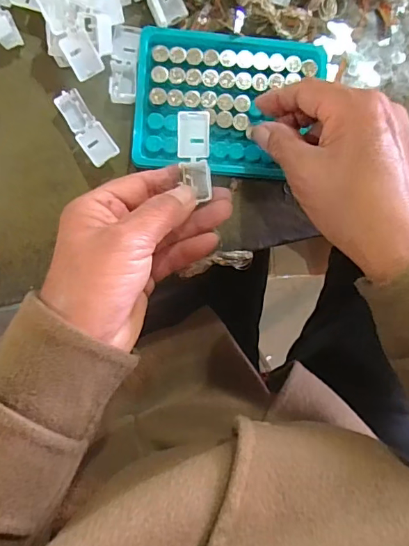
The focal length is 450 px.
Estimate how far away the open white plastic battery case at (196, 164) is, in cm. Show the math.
Opposite edges: (194, 111), (197, 203)
Real span ≈ 5.7 cm
Apparent span = sqrt((197 - 194)^2 + (203 - 111)^2) = 92 px
Distance from the camera = focal length * real span / apparent span = 450 * 5.7 / 92 = 27.9 cm
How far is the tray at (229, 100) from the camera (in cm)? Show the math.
Opposite edges: (137, 59), (326, 78)
Real span ≈ 13.0 cm
Apparent span = sqrt((326 - 137)^2 + (78 - 59)^2) = 190 px
Distance from the camera = focal length * real span / apparent span = 450 * 13.0 / 190 = 30.8 cm
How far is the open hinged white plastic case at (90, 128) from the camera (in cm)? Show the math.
Opposite edges: (60, 94), (109, 160)
Real span ≈ 5.5 cm
Apparent span = sqrt((109 - 60)^2 + (160 - 94)^2) = 82 px
Distance from the camera = focal length * real span / apparent span = 450 * 5.5 / 82 = 30.2 cm
